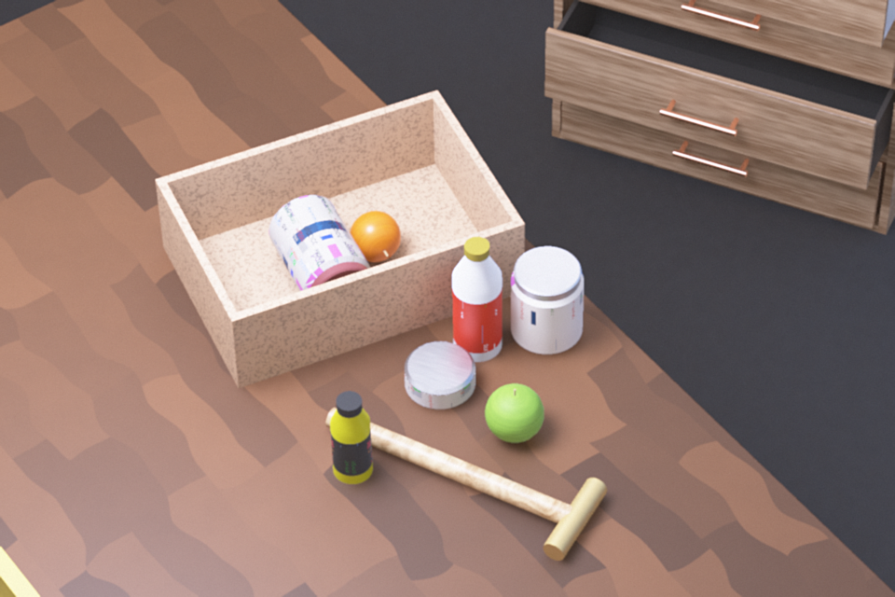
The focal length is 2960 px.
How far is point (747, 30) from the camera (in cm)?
464.3
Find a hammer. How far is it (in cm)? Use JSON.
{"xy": [500, 487], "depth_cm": 343.4}
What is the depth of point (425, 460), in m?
3.467
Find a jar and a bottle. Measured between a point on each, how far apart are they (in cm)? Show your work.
Jar: pixel (546, 300), depth ≈ 353.2 cm
Bottle: pixel (351, 439), depth ≈ 341.1 cm
Offset in the image plane ≈ 28.0 cm
Depth offset = 353.2 − 341.1 = 12.1 cm
Total distance = √(offset in the image plane² + depth offset²) = √(28.0² + 12.1²) = 30.5 cm
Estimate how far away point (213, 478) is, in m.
3.479
